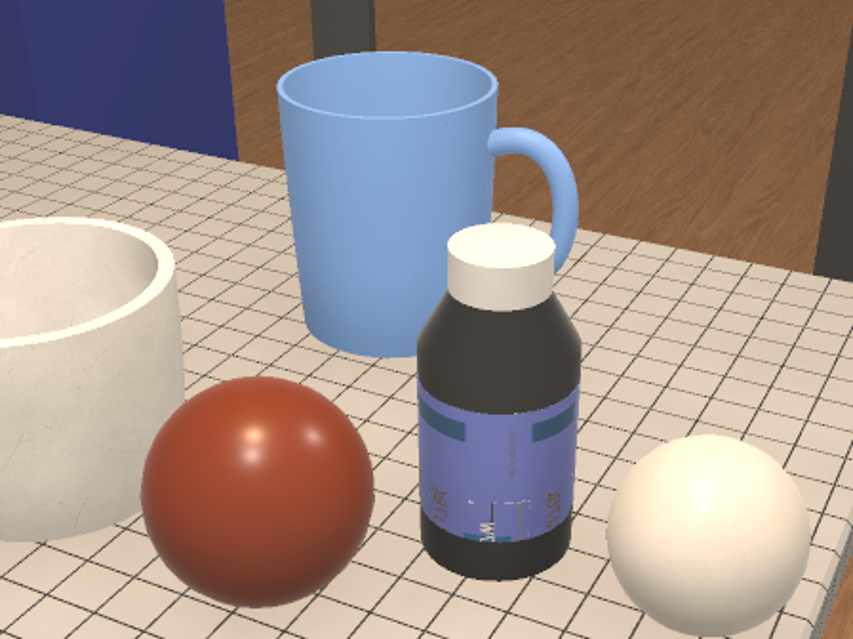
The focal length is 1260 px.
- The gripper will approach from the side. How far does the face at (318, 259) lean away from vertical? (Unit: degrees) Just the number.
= 3
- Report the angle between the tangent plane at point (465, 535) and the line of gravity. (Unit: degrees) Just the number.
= 1
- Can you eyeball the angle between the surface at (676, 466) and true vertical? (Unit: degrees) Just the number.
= 66
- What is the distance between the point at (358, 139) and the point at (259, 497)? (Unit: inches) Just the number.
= 6.6
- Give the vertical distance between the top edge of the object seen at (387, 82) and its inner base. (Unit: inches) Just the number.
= 3.8
